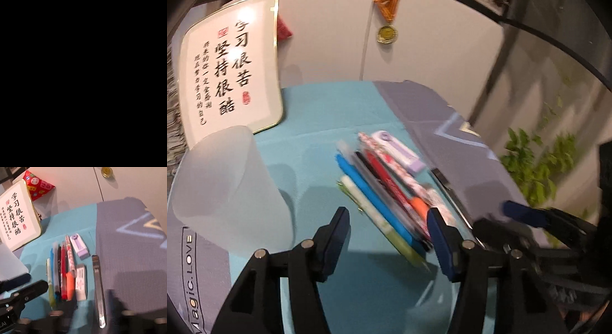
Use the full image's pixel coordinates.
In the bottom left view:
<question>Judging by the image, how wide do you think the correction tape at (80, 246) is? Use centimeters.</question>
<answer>2.4cm</answer>
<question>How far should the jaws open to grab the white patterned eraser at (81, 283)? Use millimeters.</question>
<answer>18mm</answer>
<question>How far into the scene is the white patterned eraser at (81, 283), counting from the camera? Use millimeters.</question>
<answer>166mm</answer>
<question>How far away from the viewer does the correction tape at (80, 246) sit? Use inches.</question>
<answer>8.5in</answer>
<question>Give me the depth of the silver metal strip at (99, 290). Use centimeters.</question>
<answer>16.0cm</answer>
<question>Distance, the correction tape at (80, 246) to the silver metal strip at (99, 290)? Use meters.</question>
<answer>0.101m</answer>
